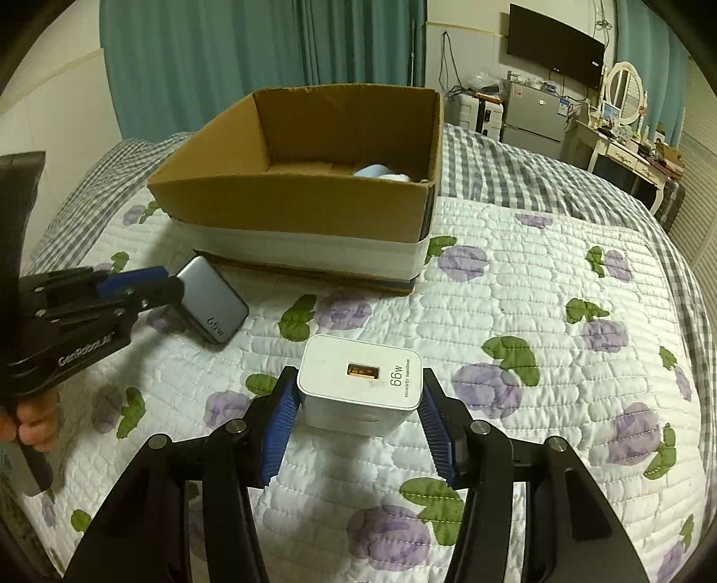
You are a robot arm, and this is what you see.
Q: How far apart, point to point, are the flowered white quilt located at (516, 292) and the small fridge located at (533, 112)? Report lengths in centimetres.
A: Roughly 166.2 cm.
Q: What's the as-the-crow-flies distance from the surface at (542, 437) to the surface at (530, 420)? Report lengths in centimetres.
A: Roughly 1.5 cm.
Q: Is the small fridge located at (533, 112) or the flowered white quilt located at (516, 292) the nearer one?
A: The flowered white quilt.
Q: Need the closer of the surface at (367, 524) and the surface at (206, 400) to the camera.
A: The surface at (367, 524).
